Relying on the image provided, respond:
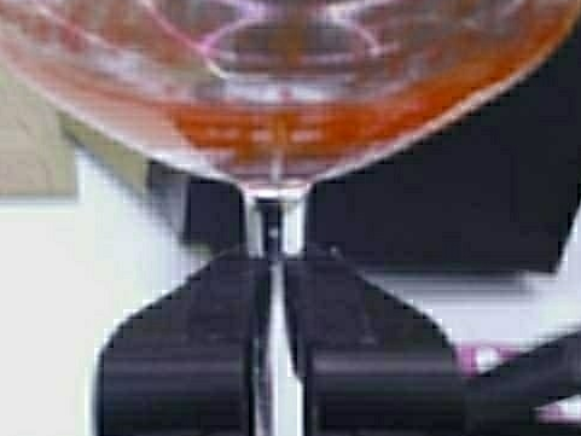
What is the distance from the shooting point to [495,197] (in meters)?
0.548

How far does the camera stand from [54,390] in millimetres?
450

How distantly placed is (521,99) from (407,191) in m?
0.093

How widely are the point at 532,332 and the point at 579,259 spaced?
0.429 ft

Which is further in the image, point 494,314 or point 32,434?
point 494,314

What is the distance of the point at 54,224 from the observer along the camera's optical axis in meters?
0.622

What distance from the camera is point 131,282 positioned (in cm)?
55.8

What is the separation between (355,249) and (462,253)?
0.077m

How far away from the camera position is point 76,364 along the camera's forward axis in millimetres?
472

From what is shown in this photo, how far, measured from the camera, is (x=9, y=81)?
846 mm

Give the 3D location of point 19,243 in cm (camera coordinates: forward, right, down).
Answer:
(59.1, -19.9, 1.9)

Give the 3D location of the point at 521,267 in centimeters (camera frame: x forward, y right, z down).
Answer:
(57.6, 16.5, 3.6)

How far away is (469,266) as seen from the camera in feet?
1.866

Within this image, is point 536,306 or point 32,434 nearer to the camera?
point 32,434

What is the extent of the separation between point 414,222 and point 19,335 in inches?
10.45

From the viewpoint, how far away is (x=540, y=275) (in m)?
0.617

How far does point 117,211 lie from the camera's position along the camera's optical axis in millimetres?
647

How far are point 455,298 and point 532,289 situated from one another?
65mm

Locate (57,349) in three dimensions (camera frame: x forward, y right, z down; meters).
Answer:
(0.484, -0.141, 0.080)

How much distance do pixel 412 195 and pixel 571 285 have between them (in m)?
0.165
